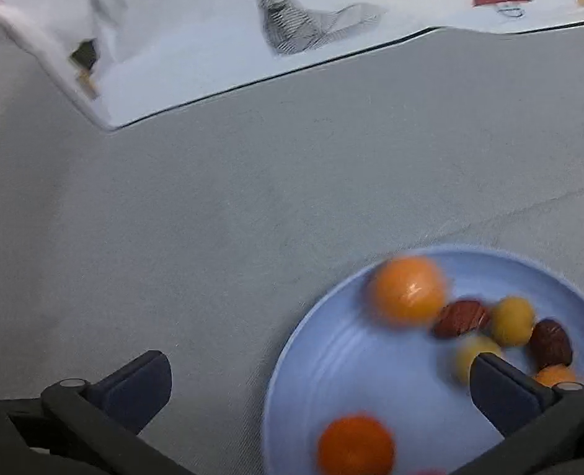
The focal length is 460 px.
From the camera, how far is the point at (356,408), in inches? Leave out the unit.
8.6
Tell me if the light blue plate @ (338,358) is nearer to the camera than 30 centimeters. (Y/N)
Y.
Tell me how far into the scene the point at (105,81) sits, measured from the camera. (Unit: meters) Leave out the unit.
0.406
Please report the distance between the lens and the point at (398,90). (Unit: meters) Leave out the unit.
0.367
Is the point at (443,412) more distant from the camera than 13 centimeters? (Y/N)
Y.
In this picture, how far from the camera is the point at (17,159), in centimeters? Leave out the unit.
26.7
